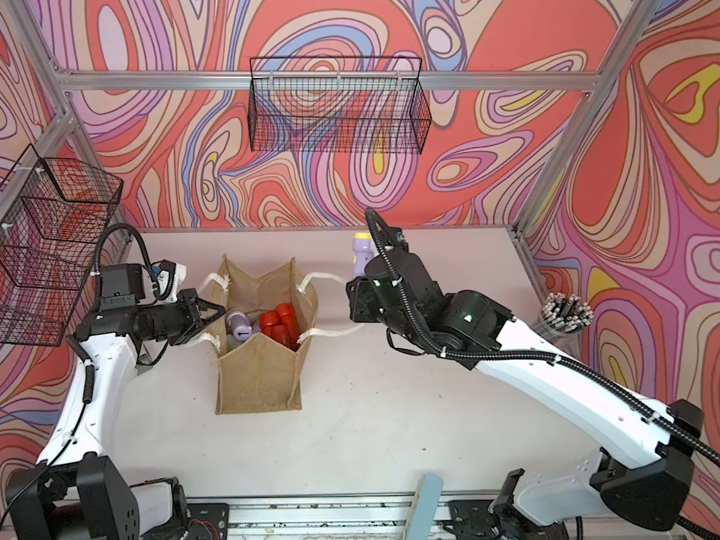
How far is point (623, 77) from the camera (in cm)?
87.3
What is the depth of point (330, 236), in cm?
124.5
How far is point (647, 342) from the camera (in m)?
0.80
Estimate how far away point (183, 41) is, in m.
0.87
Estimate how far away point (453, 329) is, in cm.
47.1
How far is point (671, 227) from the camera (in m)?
0.75
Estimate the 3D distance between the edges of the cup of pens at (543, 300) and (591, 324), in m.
0.10
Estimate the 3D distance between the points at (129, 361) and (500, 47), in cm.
93.4
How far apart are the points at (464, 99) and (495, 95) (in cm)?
6.8
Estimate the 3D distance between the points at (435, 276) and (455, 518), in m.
0.57
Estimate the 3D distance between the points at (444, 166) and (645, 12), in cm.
47.4
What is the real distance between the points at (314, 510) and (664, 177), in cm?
90.0
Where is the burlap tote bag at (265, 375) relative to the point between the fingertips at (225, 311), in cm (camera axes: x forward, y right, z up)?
2.4, 7.3, -12.7
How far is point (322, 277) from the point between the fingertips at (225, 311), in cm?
20.0
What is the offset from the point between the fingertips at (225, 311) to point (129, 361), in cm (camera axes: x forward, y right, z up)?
-23.4, -8.3, -4.2
